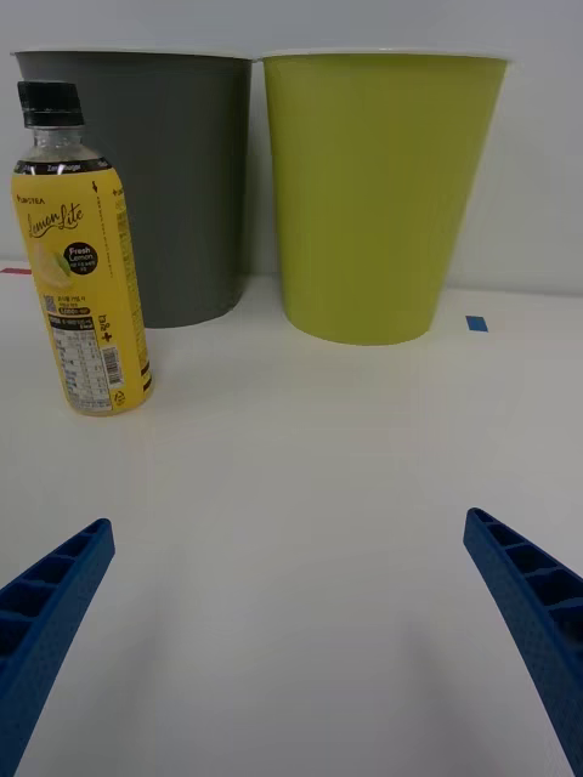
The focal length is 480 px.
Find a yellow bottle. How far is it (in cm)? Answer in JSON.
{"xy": [81, 287], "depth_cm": 29.1}
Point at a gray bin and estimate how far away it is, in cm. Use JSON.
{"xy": [182, 181], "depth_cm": 40.2}
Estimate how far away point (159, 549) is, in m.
0.25
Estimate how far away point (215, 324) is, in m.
0.49
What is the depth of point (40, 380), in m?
0.39
